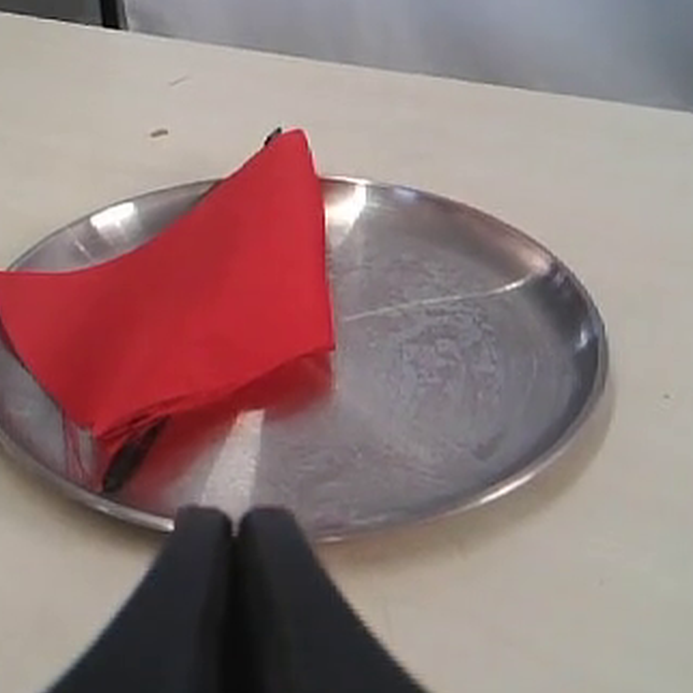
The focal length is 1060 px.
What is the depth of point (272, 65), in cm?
74.6
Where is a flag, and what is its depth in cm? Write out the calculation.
Location: (177, 302)
Endpoints: (32, 376), (325, 237)
Apparent size = sqrt((325 - 32)**2 + (376 - 237)**2) = 324 px
Physical size ~ 14.7 cm
Distance from the camera = focal length * physical size / apparent size = 1060 * 14.7 / 324 = 48.1 cm
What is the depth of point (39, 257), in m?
0.50
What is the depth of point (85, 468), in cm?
39.1
